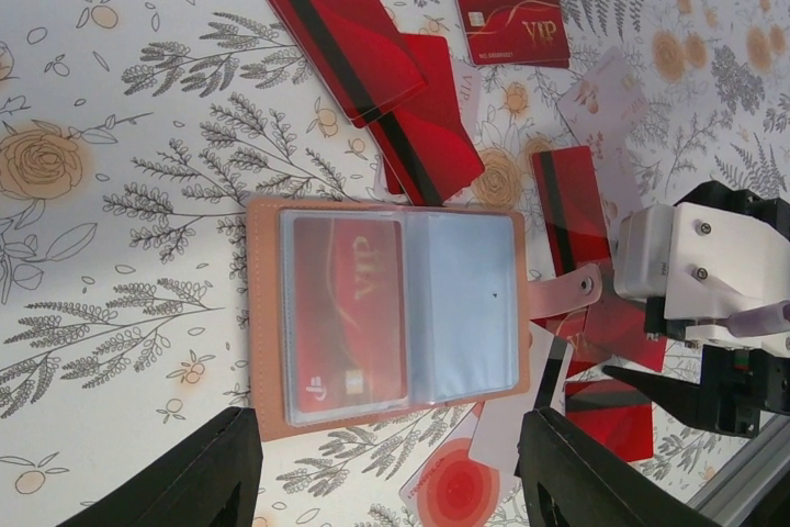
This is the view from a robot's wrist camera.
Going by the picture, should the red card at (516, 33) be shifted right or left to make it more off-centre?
right

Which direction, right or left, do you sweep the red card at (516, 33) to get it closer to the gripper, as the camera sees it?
left

